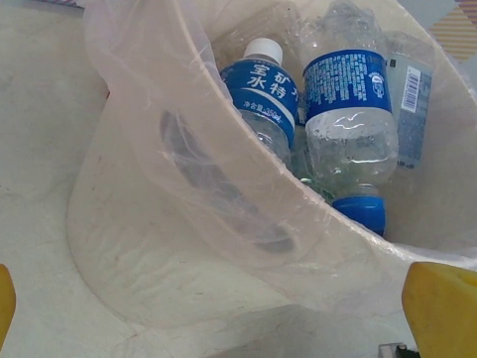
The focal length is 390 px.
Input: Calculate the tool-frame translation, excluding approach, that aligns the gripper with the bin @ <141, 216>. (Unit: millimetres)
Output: 39 mm to the left and 76 mm down.
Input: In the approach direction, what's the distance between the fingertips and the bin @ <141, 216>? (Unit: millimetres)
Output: About 126 mm.
